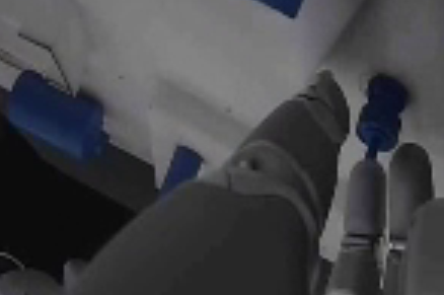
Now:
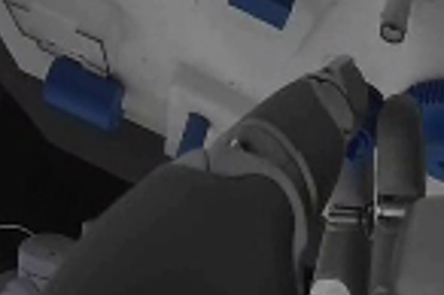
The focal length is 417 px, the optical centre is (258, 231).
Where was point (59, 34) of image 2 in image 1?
[6, 40]
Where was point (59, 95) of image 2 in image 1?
[20, 114]
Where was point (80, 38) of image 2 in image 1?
[27, 44]
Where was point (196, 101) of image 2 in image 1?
[183, 131]
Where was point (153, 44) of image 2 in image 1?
[126, 54]
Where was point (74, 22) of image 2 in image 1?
[17, 24]
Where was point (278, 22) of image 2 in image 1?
[288, 6]
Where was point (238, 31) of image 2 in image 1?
[228, 29]
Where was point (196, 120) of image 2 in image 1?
[184, 154]
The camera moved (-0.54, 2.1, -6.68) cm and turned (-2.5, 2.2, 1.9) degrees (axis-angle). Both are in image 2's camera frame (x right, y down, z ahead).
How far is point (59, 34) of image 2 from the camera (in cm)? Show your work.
Match in image 1: (6, 40)
Lens distortion: too large to triangulate
Depth by eye ~ 22.5 cm
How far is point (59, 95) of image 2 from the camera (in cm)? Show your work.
Match in image 1: (20, 114)
Lens distortion: too large to triangulate
Depth by eye ~ 29.2 cm
